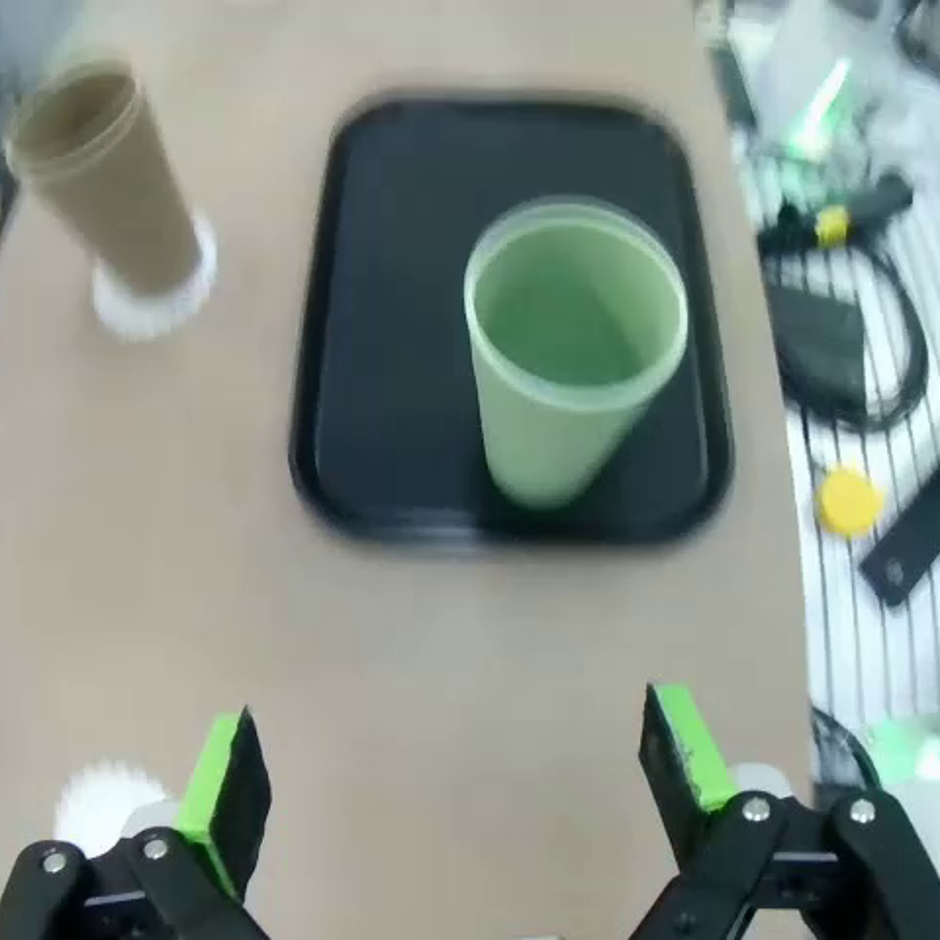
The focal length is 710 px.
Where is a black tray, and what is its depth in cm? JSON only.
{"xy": [386, 455], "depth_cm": 41.4}
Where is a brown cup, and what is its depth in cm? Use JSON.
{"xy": [87, 151], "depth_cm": 29.7}
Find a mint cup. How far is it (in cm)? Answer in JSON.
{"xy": [574, 292], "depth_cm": 32.0}
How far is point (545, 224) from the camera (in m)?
0.278
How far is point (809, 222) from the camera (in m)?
0.594
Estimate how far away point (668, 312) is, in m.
0.275
